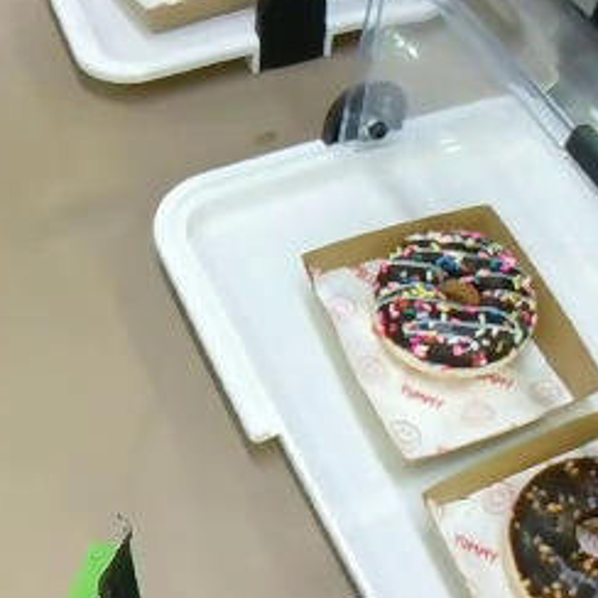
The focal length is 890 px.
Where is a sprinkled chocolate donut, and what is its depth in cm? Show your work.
Position in the image: (452, 295)
Endpoints: (376, 303), (535, 303)
Size in pixels = 535 - 376 = 159 px
Physical size ≈ 9.1 cm
Depth = focal length · physical size / size in pixels = 890 · 9.1 / 159 = 50.9 cm
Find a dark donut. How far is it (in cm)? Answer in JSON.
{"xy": [567, 579], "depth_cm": 42.0}
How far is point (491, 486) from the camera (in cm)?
46.1
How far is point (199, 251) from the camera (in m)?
0.522
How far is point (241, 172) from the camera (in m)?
0.546
